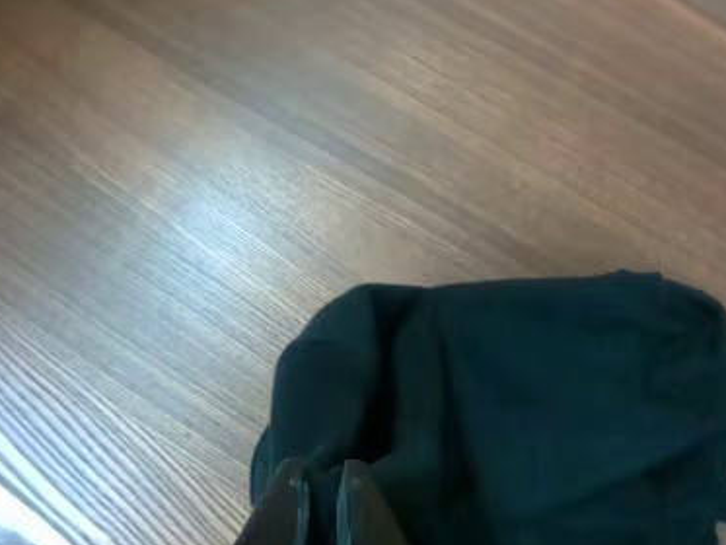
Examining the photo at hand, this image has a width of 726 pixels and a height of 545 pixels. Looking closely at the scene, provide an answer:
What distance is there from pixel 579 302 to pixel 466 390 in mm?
92

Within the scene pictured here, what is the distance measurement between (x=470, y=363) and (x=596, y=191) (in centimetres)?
17.4

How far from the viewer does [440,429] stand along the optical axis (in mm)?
389

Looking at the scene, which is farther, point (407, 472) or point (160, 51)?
point (160, 51)

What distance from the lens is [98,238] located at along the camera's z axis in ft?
1.524

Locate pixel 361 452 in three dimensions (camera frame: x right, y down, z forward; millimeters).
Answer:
(-2, 107, 377)

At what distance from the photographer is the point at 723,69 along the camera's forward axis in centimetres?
49.1

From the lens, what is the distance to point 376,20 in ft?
1.628

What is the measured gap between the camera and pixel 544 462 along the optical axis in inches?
15.41

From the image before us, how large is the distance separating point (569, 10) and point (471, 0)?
7.6cm

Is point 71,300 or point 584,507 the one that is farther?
point 71,300

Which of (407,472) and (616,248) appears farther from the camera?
(616,248)

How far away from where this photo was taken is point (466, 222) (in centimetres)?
47.0

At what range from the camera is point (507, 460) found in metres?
0.390

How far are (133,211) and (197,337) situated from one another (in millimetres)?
109

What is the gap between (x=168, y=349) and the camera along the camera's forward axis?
451 millimetres

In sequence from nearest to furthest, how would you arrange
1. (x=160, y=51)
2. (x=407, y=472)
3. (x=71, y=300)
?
(x=407, y=472) < (x=71, y=300) < (x=160, y=51)

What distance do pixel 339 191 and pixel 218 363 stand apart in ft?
0.504

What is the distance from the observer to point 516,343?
1.327 ft

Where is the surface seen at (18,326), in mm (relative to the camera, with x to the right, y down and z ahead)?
(-256, 40, 453)

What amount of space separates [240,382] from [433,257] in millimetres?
165

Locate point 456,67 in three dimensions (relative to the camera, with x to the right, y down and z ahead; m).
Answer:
(0.071, -0.158, 0.490)

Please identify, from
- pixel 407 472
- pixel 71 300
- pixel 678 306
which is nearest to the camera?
pixel 407 472
